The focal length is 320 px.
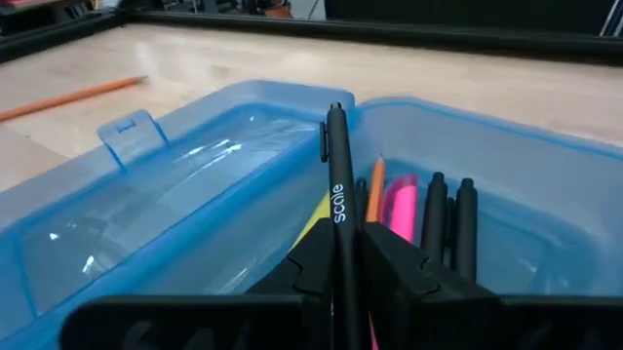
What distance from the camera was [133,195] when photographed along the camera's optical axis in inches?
7.92

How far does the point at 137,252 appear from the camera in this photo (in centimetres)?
16.2

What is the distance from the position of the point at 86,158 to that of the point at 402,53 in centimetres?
32.1

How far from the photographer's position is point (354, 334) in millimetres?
79

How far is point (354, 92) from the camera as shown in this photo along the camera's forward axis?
0.952 feet

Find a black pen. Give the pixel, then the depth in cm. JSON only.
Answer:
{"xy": [337, 166], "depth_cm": 12.6}

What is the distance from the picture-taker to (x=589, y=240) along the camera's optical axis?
0.14 metres

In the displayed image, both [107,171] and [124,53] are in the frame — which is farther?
[124,53]

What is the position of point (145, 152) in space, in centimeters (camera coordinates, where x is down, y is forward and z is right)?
(-1.6, 23.3, -12.2)

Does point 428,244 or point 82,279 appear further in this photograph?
point 82,279

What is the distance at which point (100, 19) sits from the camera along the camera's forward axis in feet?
1.86

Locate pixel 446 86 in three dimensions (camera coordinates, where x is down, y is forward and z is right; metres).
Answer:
(-0.081, 0.286, 0.122)

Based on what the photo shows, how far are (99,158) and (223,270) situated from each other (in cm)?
16.0

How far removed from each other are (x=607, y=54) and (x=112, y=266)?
40.3 cm

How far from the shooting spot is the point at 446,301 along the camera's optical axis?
5.3cm

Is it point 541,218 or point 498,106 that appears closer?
point 541,218

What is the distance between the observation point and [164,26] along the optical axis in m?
0.55

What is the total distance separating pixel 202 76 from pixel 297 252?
32.9cm
